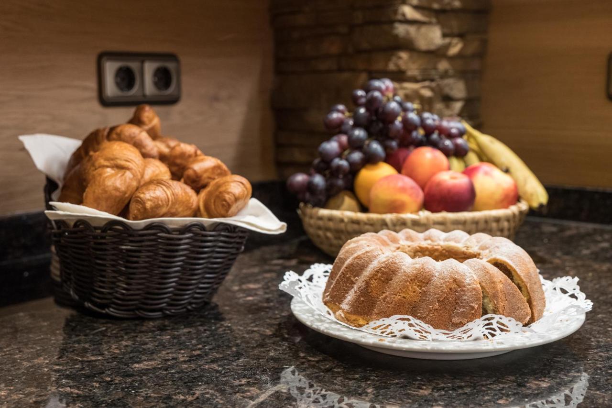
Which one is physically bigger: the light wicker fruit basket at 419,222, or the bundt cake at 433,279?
light wicker fruit basket
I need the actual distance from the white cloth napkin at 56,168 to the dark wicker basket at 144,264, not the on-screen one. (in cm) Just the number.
24.6
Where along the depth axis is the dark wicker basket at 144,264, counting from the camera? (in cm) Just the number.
121.5
